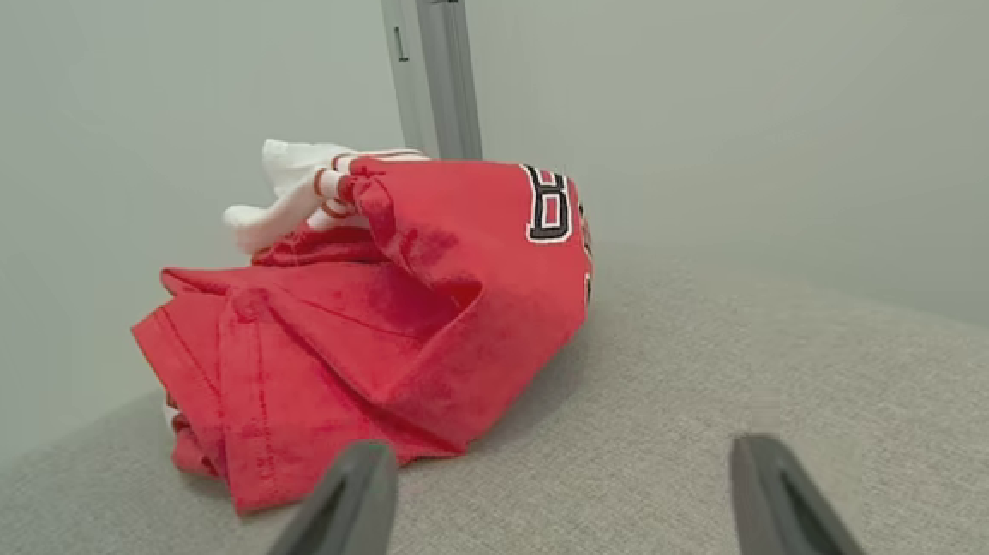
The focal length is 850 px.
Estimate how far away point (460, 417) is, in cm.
35.6
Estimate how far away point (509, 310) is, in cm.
34.8
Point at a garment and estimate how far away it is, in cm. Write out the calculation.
Pixel: (376, 334)
Edges: (158, 376), (590, 253)
Size in the image = sqrt((590 - 158)**2 + (376 - 253)**2) = 449 px
Actual size ~ 20.4 cm
Depth = focal length * actual size / size in the image = 850 * 20.4 / 449 = 38.6 cm
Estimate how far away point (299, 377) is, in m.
0.368
